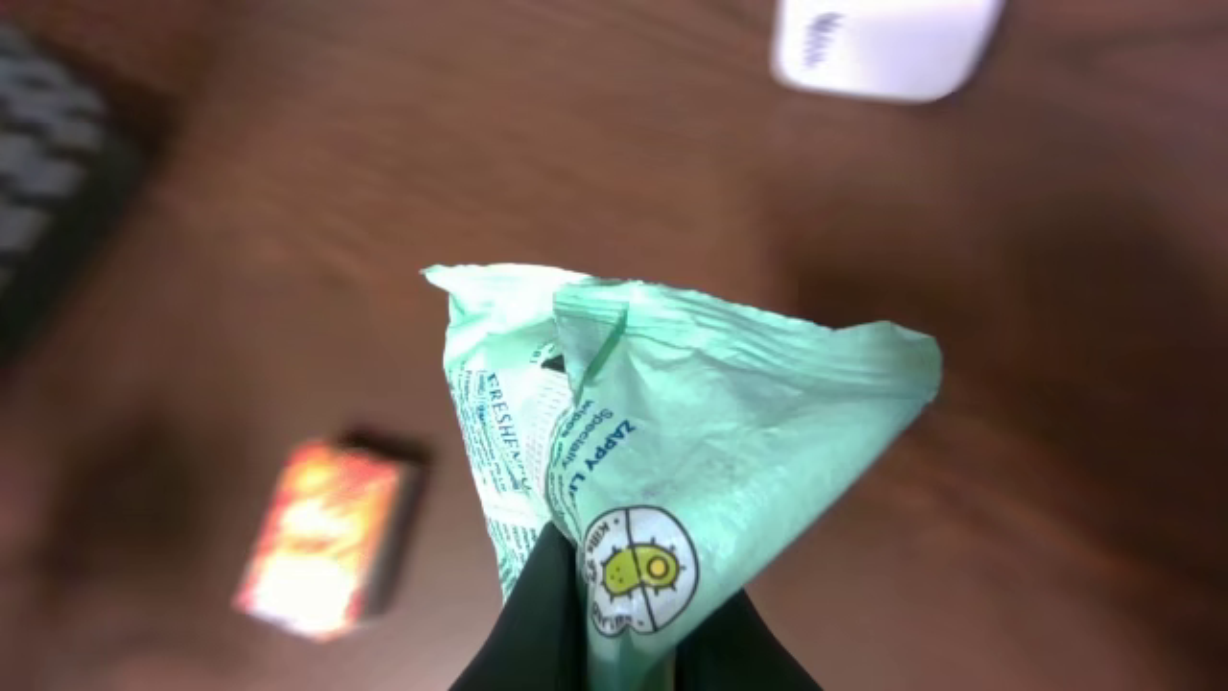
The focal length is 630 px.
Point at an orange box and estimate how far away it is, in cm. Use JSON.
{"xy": [313, 588], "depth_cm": 26.4}
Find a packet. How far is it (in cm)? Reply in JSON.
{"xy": [680, 415], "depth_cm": 8.1}
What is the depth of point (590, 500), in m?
0.077
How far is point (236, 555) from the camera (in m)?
0.304
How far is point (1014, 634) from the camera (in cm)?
24.1
